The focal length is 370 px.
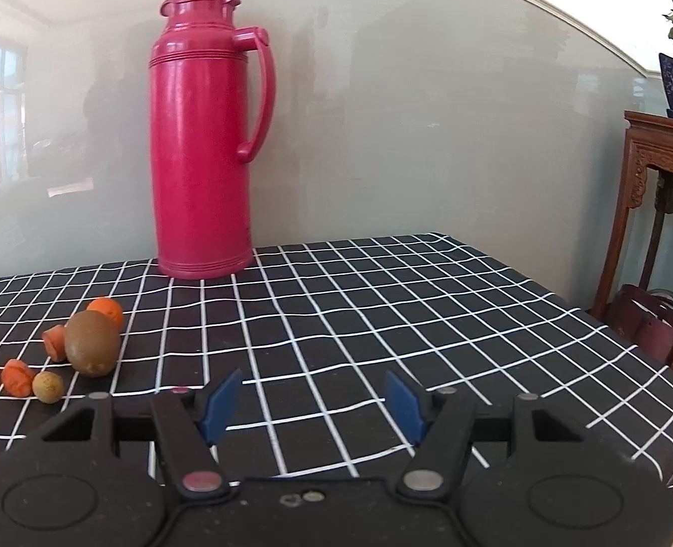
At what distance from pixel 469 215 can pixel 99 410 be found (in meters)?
0.708

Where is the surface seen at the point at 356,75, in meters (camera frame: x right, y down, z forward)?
(0.035, -0.313, 0.533)

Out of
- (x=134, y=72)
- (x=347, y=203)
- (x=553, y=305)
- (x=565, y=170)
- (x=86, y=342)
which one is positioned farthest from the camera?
(x=565, y=170)

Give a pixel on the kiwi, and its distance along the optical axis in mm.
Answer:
(91, 343), 235 mm

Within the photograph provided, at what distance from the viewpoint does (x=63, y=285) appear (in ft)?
1.313

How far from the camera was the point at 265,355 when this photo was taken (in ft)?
0.973

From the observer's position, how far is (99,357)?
0.769 feet

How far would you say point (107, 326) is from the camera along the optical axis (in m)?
0.254

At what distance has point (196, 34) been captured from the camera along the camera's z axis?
1.131 feet

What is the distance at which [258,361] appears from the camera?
288 mm

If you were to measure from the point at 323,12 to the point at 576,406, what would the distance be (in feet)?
1.960

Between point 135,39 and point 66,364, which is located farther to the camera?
point 135,39

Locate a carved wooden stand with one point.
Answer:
(664,180)

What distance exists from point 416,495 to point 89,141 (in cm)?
58.1

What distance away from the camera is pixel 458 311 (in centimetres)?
38.1

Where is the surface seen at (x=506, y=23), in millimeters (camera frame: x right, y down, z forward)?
(351, -506, 575)

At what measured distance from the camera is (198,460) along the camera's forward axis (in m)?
0.059

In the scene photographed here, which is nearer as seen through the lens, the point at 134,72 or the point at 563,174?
the point at 134,72

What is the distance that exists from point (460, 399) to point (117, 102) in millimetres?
562
